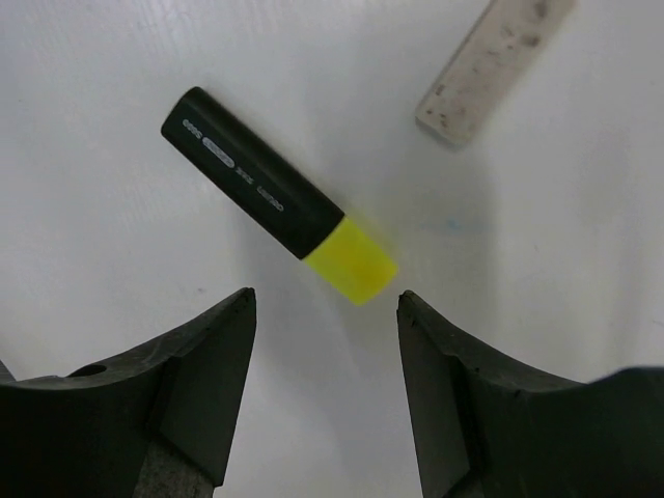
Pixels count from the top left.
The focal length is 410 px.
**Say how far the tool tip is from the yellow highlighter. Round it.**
4 cm.

